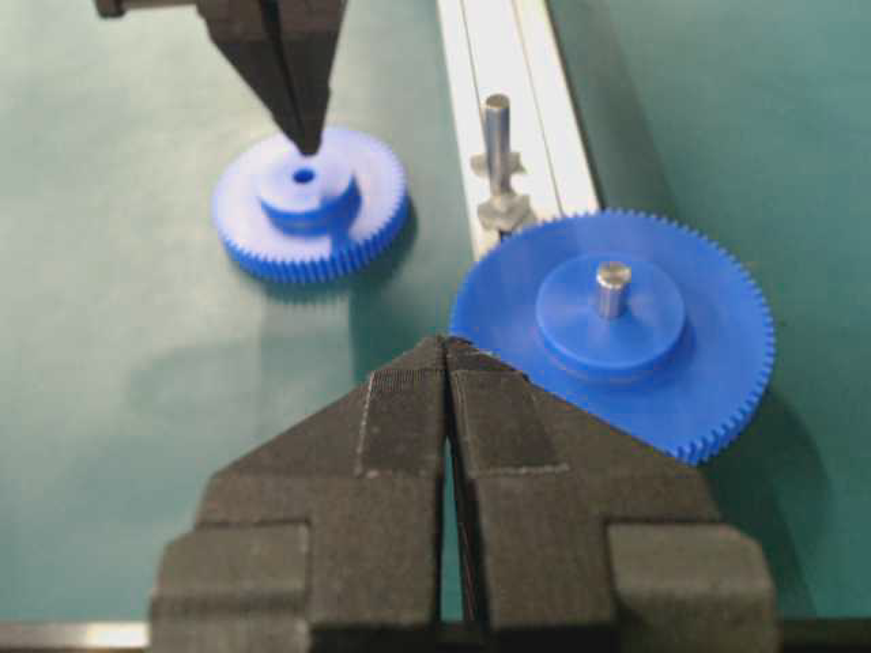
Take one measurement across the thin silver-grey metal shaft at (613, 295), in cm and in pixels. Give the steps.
Physical size ≈ 2.0 cm
Edge pixels: (613, 261), (613, 317)
Size in pixels = 317 - 261 = 56 px
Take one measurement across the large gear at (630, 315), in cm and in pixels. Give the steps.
Physical size ≈ 11.5 cm
Edge pixels: (500, 246), (765, 387)
Size in pixels = sqrt((765 - 500)^2 + (387 - 246)^2) = 300 px
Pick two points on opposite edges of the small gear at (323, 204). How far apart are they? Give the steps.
Physical size ≈ 9.3 cm
Edge pixels: (214, 219), (404, 194)
Size in pixels = sqrt((404 - 214)^2 + (219 - 194)^2) = 192 px
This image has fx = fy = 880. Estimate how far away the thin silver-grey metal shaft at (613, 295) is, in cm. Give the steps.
Depth = focal length * physical size / size in pixels = 880 * 2.0 / 56 = 31.4 cm
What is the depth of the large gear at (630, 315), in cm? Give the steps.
Depth = focal length * physical size / size in pixels = 880 * 11.5 / 300 = 33.7 cm
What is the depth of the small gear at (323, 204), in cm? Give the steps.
Depth = focal length * physical size / size in pixels = 880 * 9.3 / 192 = 42.6 cm
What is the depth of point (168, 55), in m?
0.54
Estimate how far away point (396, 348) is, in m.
0.39
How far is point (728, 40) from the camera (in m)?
0.50
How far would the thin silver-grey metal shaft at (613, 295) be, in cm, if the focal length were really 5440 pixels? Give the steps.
Depth = focal length * physical size / size in pixels = 5440 * 2.0 / 56 = 194.3 cm
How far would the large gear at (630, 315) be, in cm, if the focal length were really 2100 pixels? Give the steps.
Depth = focal length * physical size / size in pixels = 2100 * 11.5 / 300 = 80.5 cm
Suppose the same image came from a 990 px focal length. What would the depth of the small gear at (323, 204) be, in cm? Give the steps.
Depth = focal length * physical size / size in pixels = 990 * 9.3 / 192 = 48.0 cm
